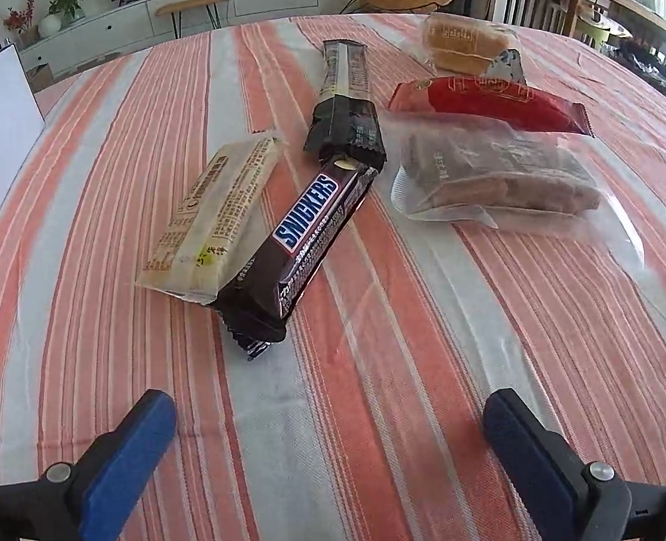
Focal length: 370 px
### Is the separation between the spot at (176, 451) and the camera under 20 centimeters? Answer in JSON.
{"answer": true}

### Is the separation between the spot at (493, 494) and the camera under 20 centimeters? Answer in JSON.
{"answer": true}

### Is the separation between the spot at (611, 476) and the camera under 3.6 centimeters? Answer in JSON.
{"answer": false}

